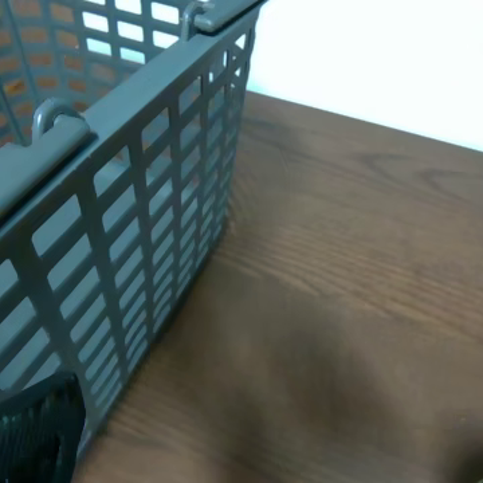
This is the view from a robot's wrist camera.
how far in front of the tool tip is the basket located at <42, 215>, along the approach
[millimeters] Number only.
52
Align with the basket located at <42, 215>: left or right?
left
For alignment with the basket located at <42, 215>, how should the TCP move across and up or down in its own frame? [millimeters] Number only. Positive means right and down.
(-73, -21)
